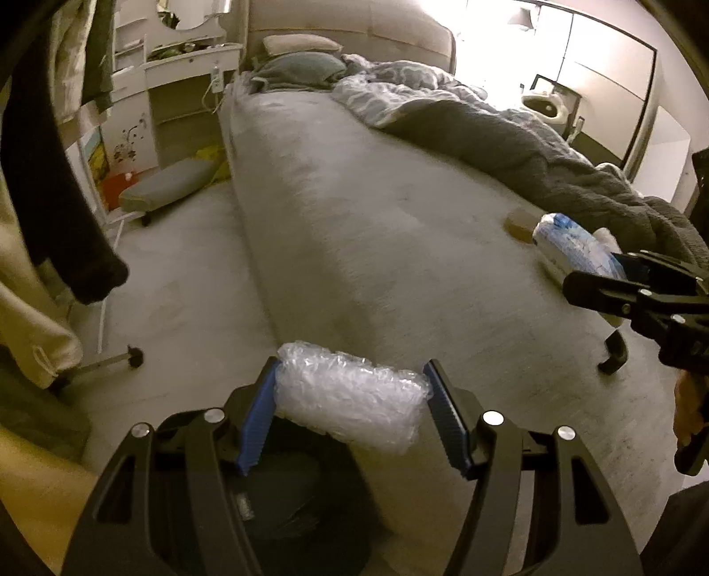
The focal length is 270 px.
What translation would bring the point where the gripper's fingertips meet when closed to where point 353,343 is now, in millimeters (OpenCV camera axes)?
(1, 5, 83)

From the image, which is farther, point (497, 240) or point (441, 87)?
point (441, 87)

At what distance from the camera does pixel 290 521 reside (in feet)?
1.124

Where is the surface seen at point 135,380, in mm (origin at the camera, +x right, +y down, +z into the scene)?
(-524, 211, 478)

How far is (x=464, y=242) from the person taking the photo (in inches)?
9.24

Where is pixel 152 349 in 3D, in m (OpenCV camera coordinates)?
(-0.504, 0.142, 0.540)

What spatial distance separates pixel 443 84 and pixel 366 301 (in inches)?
64.24

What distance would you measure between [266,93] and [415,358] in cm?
95.5

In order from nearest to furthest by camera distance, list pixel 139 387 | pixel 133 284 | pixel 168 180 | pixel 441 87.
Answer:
1. pixel 139 387
2. pixel 133 284
3. pixel 168 180
4. pixel 441 87

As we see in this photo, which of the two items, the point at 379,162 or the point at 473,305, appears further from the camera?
the point at 379,162

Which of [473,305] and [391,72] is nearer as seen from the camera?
[473,305]

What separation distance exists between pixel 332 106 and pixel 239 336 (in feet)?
2.008

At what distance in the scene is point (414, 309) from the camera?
0.623 ft

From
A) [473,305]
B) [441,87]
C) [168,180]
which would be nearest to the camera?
[473,305]

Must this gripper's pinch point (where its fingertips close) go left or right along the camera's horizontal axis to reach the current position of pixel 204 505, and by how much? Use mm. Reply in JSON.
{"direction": "left", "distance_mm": 32}

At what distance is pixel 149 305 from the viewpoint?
24.39 inches

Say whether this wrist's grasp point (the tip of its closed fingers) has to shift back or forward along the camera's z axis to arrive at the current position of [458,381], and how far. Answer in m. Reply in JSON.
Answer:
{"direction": "forward", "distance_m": 0.023}

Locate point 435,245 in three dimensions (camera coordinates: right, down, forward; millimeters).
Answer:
(72, -42, 228)

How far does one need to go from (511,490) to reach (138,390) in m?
0.713

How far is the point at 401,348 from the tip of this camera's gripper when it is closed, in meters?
0.060

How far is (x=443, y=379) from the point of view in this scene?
0.096m

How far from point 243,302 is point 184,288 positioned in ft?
0.664

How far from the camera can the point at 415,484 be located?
153 mm

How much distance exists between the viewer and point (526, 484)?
0.352 feet

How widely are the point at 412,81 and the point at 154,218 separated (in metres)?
1.345

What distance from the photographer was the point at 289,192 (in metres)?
0.334

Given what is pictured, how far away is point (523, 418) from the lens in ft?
0.428
